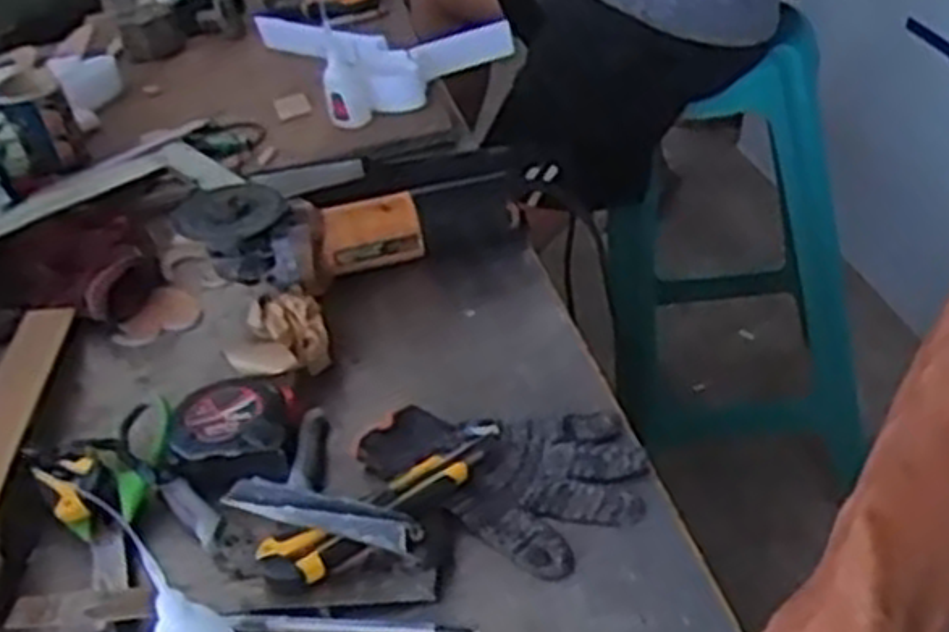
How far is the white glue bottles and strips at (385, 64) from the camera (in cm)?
131.8
